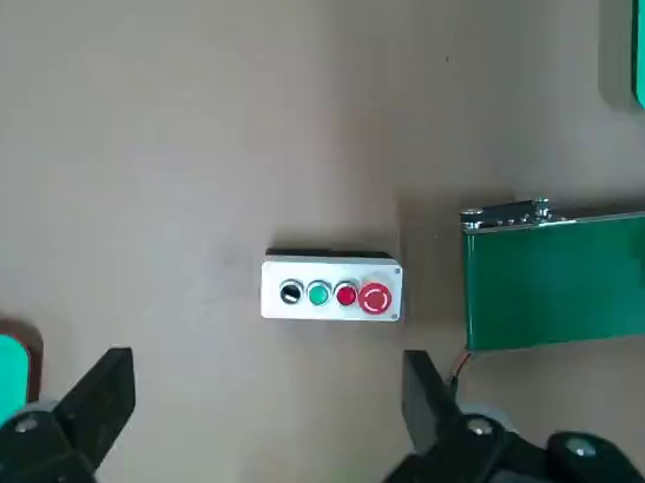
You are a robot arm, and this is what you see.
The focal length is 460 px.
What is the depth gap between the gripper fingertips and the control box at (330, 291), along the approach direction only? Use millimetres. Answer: Around 382 mm forward.
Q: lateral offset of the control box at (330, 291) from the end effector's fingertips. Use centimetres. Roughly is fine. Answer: My estimate is 4 cm to the right.
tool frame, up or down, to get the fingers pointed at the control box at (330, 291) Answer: You'd move down.
